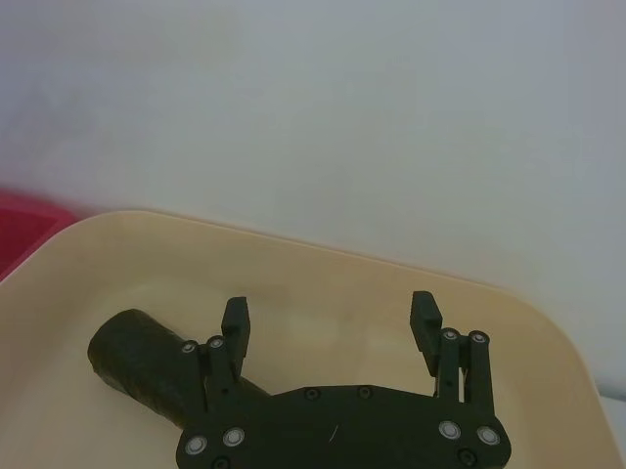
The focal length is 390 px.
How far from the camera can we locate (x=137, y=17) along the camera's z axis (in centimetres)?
20.6

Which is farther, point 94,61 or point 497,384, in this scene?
point 497,384

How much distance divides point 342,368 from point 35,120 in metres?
0.284

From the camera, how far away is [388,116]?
0.675 ft

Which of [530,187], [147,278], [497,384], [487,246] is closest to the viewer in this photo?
[530,187]

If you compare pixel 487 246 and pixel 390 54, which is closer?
pixel 390 54

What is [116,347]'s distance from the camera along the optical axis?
9.54 inches

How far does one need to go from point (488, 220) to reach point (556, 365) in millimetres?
114

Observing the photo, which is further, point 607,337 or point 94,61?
point 607,337

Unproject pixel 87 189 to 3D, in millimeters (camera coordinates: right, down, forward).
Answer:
(-180, -36, 303)

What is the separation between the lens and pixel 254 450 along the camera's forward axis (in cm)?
9.7

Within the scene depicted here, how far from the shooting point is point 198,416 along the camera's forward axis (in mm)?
108

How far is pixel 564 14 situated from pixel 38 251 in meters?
0.311

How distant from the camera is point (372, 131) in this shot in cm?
21.4

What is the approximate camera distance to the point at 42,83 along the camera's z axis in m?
0.247

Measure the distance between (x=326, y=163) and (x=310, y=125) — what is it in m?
0.026

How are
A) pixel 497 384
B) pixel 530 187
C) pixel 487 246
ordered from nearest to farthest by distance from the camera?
pixel 530 187, pixel 487 246, pixel 497 384

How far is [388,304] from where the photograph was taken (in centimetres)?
28.6

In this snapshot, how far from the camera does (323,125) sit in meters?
0.220

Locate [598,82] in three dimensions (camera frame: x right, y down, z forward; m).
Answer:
(0.126, -0.068, 0.169)

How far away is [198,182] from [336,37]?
0.461ft

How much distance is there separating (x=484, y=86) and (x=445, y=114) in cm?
2.2

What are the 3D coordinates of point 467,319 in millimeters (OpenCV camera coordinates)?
(109, 61, 275)
